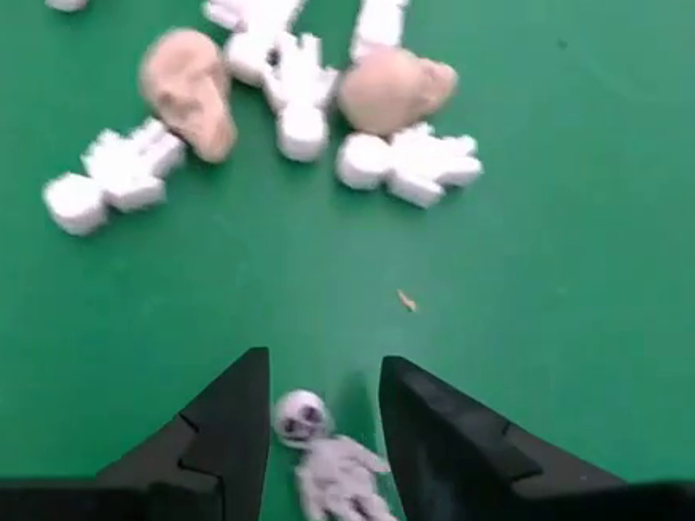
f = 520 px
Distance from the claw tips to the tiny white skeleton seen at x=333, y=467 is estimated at 1.9 centimeters.
